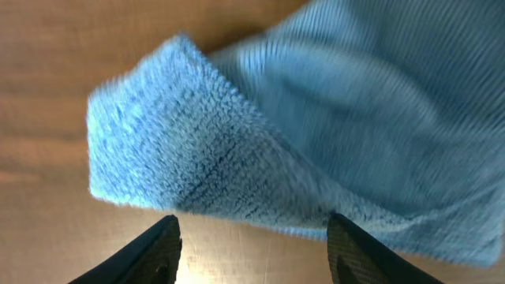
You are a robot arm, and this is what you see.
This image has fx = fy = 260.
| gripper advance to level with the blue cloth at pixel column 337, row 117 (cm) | 5 |
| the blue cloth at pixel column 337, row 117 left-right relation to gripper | right |
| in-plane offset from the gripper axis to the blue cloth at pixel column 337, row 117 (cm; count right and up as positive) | 4, 3 |
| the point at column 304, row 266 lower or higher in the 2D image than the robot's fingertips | lower |
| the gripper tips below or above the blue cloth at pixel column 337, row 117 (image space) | below |
